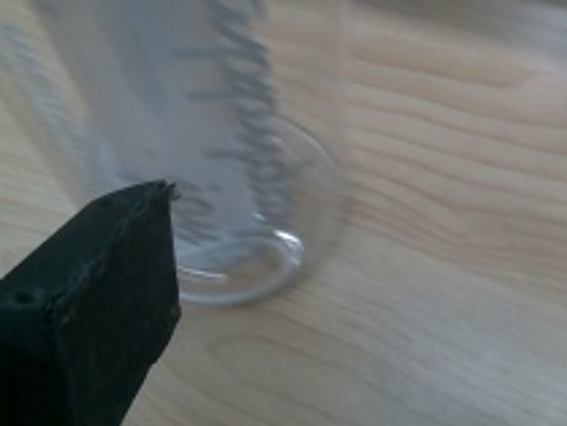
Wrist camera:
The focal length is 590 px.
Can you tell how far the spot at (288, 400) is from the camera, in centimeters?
~14.6 cm
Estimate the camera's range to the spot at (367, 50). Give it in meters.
~0.209 m
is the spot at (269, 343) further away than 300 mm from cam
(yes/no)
no
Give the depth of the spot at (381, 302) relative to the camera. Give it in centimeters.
~15.6 cm
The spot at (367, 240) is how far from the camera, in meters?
~0.167 m
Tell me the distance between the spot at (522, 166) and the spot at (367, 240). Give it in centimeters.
~5.5 cm
